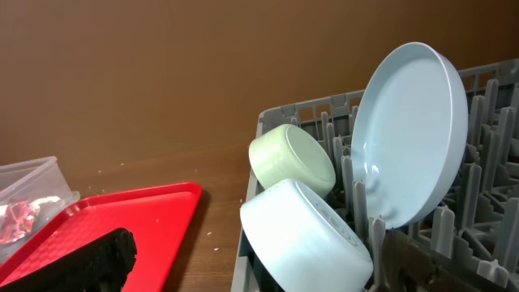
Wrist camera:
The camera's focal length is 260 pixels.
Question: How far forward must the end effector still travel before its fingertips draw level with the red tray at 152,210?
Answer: 30.4 cm

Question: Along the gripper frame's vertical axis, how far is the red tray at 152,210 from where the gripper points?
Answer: down: 22.8 cm

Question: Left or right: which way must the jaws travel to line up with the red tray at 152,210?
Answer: left

